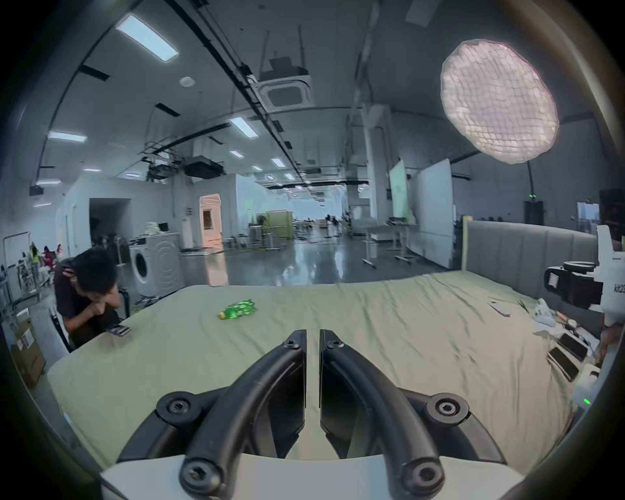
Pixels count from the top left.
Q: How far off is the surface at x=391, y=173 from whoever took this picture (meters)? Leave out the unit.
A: 4.25
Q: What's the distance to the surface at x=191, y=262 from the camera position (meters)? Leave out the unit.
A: 4.45
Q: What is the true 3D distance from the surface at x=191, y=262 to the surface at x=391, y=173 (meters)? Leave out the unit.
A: 5.88
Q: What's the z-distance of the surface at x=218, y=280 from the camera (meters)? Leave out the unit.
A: 2.95
